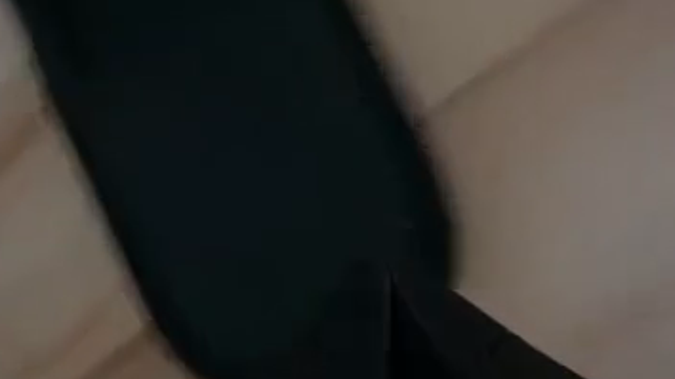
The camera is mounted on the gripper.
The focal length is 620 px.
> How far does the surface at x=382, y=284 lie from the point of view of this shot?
92 mm
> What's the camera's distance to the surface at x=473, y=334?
74 mm
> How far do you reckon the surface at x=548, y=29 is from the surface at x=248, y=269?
102 mm
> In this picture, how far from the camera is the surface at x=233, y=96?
174 mm
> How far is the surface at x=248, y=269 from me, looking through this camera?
166 mm
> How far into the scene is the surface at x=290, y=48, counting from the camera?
174 mm
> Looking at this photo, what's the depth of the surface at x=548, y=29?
164 mm
